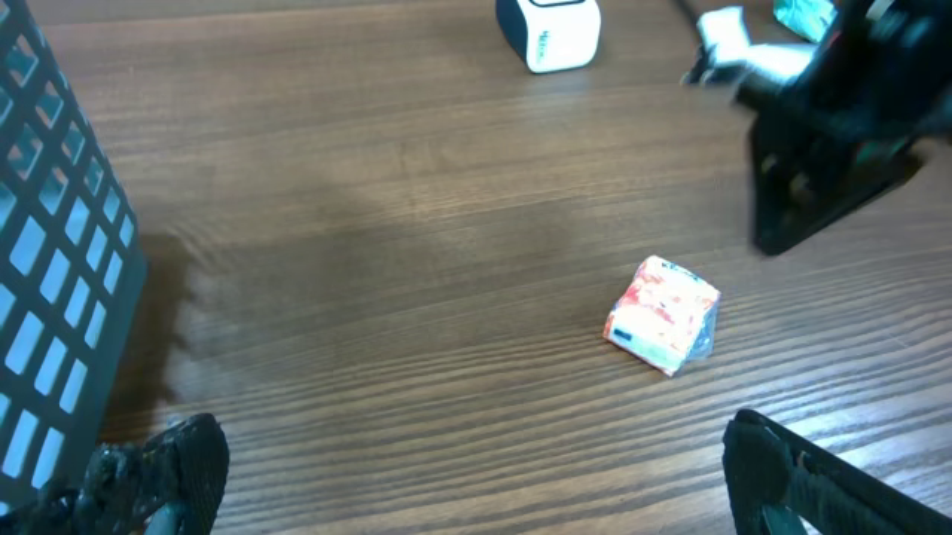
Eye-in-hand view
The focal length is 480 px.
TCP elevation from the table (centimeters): 19.6
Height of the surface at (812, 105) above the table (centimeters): 17.4
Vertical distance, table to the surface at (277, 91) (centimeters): 0.0
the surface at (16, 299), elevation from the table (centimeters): 11.2
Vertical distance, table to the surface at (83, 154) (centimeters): 11.1
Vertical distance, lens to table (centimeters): 29.2
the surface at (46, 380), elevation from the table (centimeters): 7.4
